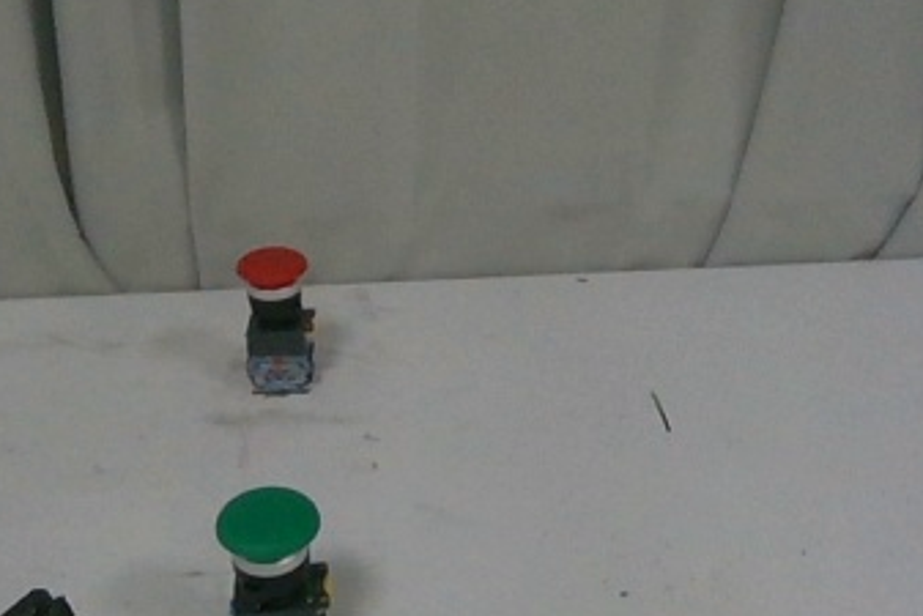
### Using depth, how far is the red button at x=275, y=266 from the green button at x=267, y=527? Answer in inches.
The distance is about 8.5 inches.

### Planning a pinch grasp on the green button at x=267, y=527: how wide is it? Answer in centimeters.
About 3.7 centimeters, judging by the image.

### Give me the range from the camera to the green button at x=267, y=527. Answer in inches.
Depth: 15.6 inches.

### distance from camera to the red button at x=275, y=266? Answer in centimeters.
Approximately 58.3 centimeters.

